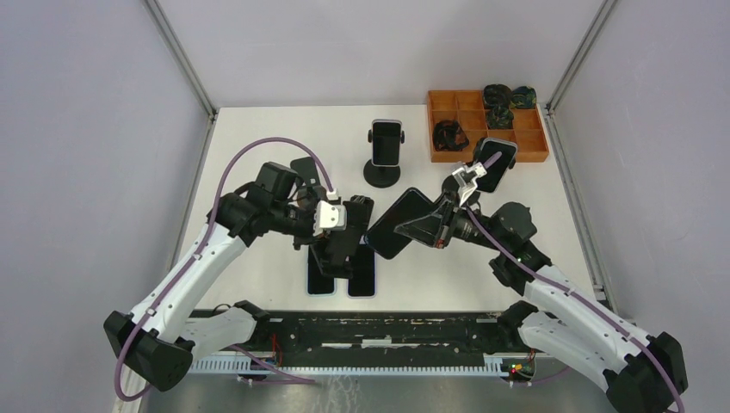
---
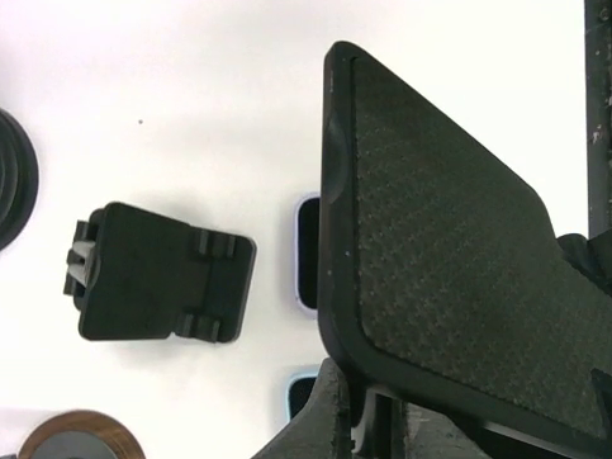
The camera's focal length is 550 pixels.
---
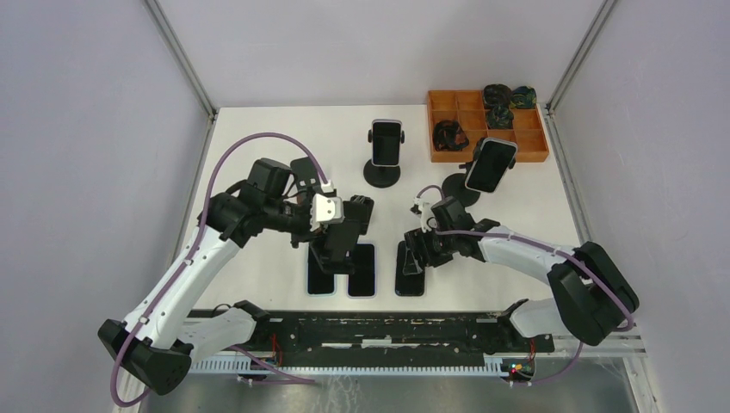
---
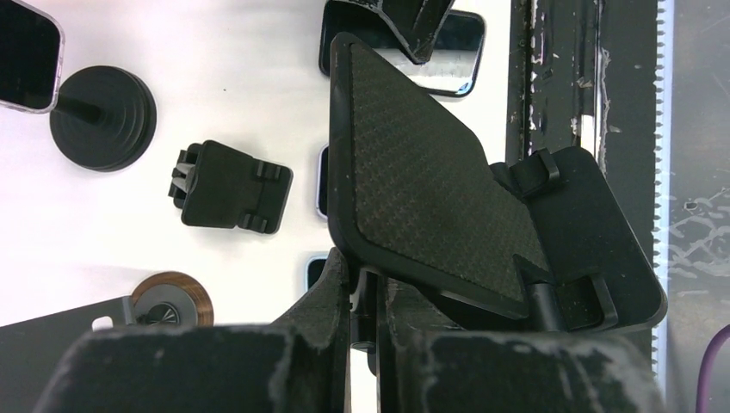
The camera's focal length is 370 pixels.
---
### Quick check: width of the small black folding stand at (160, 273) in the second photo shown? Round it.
~7 cm

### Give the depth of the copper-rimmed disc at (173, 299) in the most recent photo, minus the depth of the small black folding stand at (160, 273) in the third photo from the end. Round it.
7 cm

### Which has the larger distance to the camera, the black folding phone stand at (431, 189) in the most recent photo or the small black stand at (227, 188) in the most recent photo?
the small black stand

